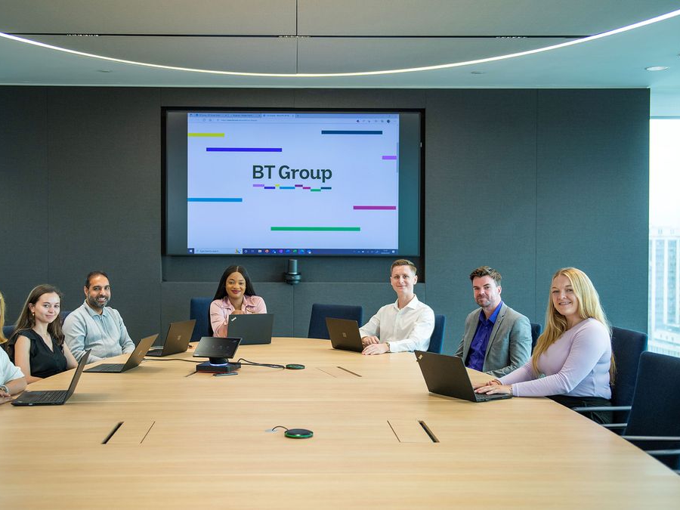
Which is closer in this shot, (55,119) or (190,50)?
(190,50)

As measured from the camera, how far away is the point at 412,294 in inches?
207

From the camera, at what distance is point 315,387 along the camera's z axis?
3.57 metres

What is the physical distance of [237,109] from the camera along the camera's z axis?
691 centimetres

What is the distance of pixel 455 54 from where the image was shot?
5.77 m

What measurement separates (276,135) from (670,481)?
5.39m

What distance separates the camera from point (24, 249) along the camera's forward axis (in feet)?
22.0

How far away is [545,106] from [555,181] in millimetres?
744

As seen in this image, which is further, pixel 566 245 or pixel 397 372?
pixel 566 245

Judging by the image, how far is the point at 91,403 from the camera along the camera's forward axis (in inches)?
123

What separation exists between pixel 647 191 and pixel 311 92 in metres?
3.42

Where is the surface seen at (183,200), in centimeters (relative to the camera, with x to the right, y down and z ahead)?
(-153, -53, 687)

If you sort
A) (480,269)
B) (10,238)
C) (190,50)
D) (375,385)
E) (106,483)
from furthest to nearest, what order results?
(10,238), (190,50), (480,269), (375,385), (106,483)

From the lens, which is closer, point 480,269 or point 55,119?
point 480,269

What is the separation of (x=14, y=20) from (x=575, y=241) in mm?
5291

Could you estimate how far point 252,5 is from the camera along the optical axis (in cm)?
446

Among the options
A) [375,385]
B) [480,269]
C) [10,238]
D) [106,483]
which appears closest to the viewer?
[106,483]

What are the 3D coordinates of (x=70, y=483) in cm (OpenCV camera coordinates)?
(-78, 67, 202)

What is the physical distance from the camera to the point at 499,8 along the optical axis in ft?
15.1

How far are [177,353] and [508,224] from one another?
371cm

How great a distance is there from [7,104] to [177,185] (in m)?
1.79

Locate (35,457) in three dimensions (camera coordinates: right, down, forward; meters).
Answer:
(-1.00, 0.67, 2.28)

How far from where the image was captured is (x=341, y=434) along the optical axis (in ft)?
8.64
